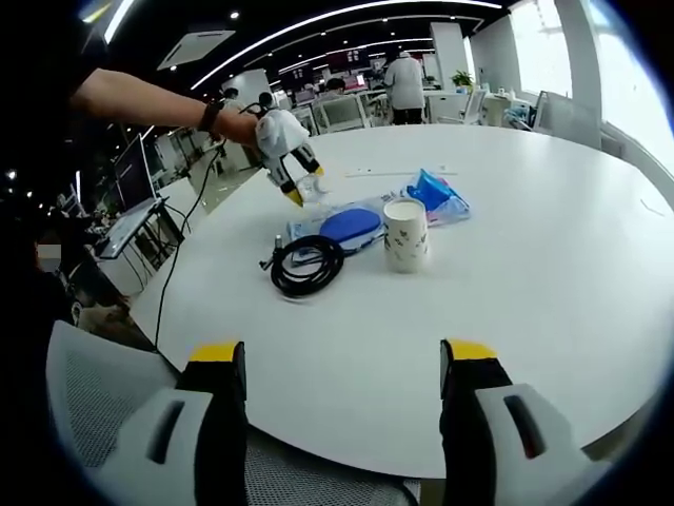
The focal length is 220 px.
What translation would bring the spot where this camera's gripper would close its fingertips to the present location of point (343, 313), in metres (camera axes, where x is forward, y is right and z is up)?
(0.137, -0.008, -0.023)

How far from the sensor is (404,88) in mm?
1856

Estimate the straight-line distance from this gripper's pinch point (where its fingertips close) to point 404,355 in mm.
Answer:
109

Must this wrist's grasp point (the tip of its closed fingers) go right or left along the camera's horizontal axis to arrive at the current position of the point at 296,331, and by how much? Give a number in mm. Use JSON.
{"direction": "left", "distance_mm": 66}

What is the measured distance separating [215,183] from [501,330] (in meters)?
4.815

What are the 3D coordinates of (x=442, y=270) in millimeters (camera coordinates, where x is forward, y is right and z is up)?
(273, 135, -28)

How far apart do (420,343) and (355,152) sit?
671 mm

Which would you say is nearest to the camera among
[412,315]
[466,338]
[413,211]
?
[466,338]

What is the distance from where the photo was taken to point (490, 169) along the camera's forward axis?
44.8cm

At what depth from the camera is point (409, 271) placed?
0.940 ft

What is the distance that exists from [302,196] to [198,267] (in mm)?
284

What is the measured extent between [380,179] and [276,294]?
360 mm

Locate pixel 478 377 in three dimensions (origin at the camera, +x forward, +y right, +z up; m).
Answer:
(0.064, 0.054, -0.050)

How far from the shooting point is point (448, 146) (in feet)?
2.007

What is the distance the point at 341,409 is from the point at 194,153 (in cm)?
598.7

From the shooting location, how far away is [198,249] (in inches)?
19.16

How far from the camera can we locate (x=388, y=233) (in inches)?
10.84

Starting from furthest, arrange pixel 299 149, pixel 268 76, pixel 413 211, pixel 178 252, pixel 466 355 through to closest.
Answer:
pixel 268 76 > pixel 178 252 > pixel 299 149 > pixel 413 211 > pixel 466 355

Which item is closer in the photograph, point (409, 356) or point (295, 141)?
point (409, 356)

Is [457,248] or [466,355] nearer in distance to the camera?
[466,355]

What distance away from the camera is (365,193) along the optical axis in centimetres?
47.5

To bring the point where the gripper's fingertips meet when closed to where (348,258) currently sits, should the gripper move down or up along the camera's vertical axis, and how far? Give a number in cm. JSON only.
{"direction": "up", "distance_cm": 4.1}

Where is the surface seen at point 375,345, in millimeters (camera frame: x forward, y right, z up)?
(223, 37, -103)

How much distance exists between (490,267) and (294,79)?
12.533 feet

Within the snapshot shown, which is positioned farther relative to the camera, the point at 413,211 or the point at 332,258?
the point at 332,258

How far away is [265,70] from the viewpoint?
4.029 meters

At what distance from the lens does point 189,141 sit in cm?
409.8
